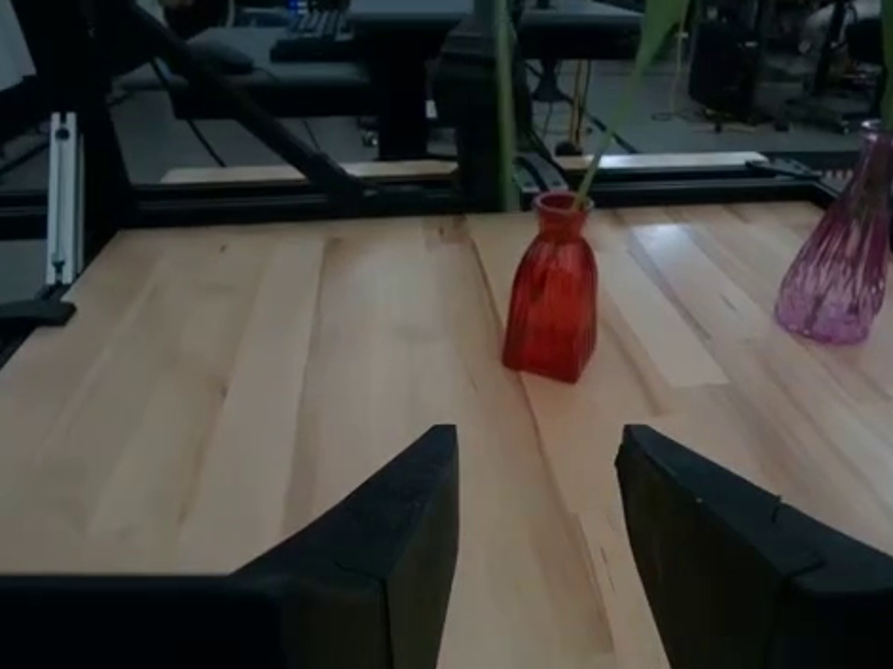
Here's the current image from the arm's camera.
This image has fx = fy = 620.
Edge to edge, how wide is the red vase (inches)? Digits only.
2

What is the real-world size of the red vase at its longest (inches)? Digits only.
5

What's the z-distance of the red vase from the camera (inches)? Digits only.
15

